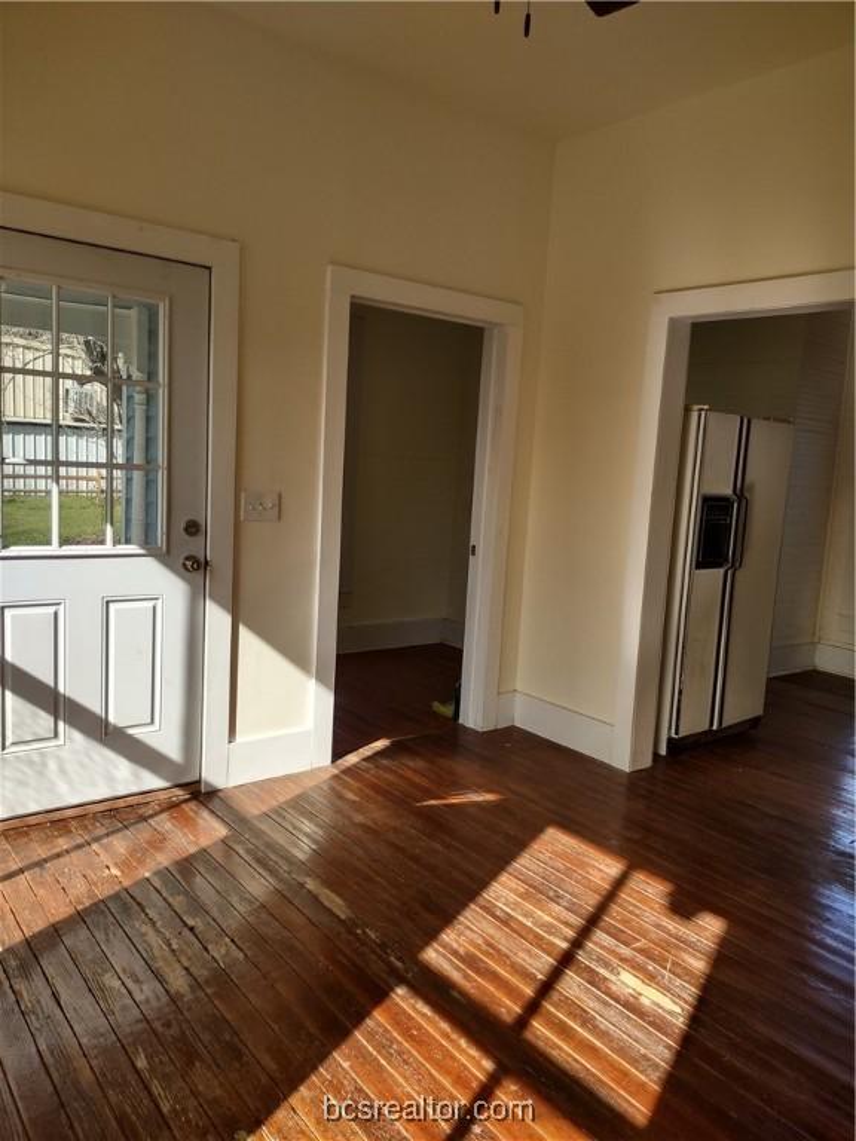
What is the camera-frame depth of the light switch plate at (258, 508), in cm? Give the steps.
Edges: (240, 506), (281, 506)
Real size across the line of sight ≈ 17.0 cm
Size in the image = 281 − 240 = 41 px
Focal length ≈ 820 px
Distance = focal length × real size / size in the image = 820 × 17.0 / 41 = 340.0 cm
